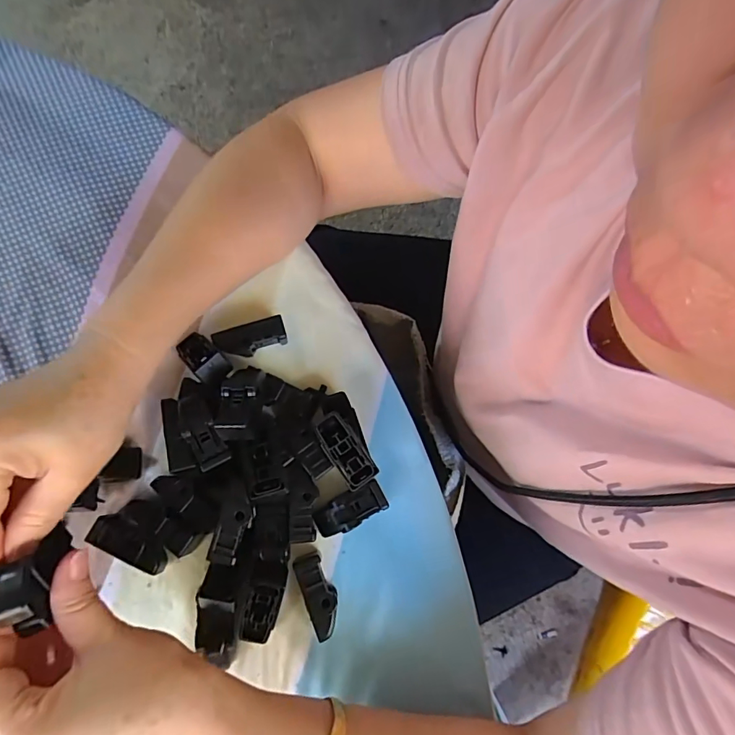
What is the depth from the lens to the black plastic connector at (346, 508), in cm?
30.8
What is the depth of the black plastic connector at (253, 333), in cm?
32.4
